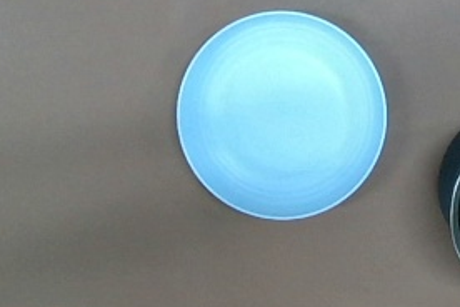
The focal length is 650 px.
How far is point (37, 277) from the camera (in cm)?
66.0
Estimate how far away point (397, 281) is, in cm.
66.7
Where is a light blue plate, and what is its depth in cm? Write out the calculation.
Pixel: (280, 114)
Edges: (177, 115), (385, 115)
Size in the image = 385 - 177 = 208 px
True size ≈ 20.0 cm
Distance = focal length × true size / size in the image = 650 × 20.0 / 208 = 62.5 cm
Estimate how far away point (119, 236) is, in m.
0.66
